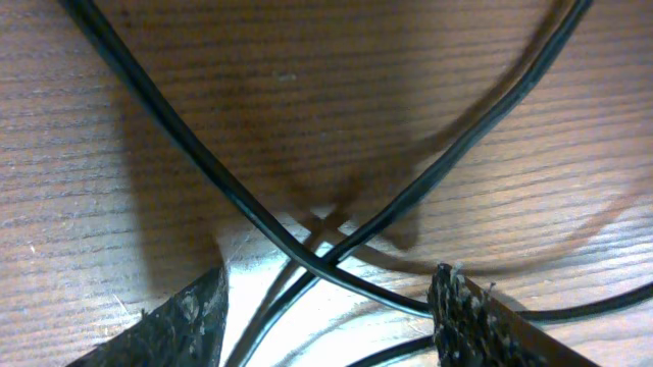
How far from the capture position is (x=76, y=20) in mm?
74

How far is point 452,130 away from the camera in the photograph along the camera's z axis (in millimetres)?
99

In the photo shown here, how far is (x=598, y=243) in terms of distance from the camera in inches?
4.80

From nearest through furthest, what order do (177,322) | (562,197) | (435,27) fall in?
(177,322), (435,27), (562,197)

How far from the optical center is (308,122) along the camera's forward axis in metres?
0.09

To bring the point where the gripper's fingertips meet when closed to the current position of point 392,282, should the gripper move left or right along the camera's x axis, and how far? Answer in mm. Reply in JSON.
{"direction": "right", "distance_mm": 23}

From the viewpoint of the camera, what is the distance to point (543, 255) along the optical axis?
11.9 centimetres

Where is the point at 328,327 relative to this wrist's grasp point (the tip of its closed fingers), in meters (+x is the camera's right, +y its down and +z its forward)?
(0.002, 0.014, 0.016)

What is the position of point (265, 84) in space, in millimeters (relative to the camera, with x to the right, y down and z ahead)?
(-15, -25, 85)

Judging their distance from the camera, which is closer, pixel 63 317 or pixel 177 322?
pixel 177 322

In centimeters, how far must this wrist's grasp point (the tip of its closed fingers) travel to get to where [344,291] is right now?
1.5

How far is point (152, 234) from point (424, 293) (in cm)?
8.9

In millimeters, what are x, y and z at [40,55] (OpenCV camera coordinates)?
(-65, -29, 75)

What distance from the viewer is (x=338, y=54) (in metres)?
0.09

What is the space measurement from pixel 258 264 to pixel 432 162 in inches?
2.39

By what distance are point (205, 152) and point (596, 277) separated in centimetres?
14.9

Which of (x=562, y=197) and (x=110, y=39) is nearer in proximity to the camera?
(x=110, y=39)

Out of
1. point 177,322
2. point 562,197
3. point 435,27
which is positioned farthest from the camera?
point 562,197

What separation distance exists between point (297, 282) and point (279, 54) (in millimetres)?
67

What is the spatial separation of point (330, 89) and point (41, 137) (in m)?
0.07

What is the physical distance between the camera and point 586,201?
4.53 inches

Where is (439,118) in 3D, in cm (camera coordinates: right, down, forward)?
(3.4, -1.8, 9.7)

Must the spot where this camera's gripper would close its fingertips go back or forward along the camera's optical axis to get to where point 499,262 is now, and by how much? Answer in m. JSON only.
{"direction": "forward", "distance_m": 0.021}

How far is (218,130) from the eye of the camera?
0.09 meters

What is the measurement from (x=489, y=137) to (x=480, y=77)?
0.02 m

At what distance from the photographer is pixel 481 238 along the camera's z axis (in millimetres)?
112
